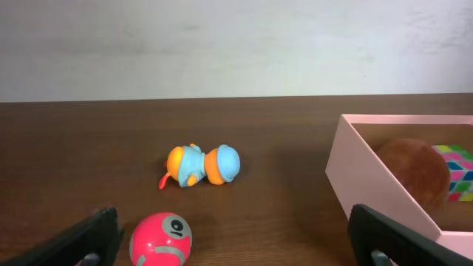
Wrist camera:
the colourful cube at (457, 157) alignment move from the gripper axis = right: 30.0 cm and down: 10.0 cm
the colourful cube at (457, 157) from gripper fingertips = 37.7 cm
